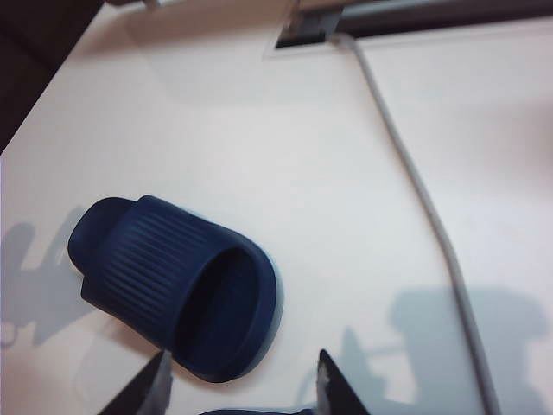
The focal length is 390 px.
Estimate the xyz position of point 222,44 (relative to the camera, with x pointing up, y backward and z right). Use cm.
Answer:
(22.0, -53.6, -8.0)

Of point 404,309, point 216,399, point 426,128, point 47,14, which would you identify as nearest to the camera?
point 404,309

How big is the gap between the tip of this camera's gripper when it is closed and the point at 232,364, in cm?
19.2

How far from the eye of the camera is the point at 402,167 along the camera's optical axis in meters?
0.32

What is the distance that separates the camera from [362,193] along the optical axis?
0.32m

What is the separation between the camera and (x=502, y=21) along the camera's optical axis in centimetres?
34.2

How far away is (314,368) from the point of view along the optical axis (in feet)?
0.89

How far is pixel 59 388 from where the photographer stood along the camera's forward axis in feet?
1.22

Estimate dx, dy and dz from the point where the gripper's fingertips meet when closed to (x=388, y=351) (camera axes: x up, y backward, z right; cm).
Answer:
(-5.6, -15.8, 7.8)

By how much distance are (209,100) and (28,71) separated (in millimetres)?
2908

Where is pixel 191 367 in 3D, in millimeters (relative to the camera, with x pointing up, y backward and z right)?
(-116, -285, -65)

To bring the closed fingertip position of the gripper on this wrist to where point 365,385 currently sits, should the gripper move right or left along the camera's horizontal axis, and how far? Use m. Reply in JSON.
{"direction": "right", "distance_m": 0.062}

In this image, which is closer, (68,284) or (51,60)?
(68,284)

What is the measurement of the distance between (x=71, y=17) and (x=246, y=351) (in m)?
3.33

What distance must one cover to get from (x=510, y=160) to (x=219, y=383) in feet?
0.87

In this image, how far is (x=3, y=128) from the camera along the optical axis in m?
2.67

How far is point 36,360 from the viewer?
405 millimetres

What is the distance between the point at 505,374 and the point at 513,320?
0.03 meters

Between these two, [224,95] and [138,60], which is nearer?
[224,95]

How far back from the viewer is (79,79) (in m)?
0.70

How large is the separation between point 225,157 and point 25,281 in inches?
11.69

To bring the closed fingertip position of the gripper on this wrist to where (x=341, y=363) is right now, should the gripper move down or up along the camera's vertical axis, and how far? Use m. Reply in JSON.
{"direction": "down", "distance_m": 0.068}

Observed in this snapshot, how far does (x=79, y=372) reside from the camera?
1.209 ft

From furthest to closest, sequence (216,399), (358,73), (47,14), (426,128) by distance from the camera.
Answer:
(47,14) → (358,73) → (426,128) → (216,399)

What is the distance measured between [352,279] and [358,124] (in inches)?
5.79

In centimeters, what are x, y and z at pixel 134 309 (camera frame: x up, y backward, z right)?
(-7.7, -29.4, -11.0)

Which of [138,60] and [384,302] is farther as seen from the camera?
[138,60]
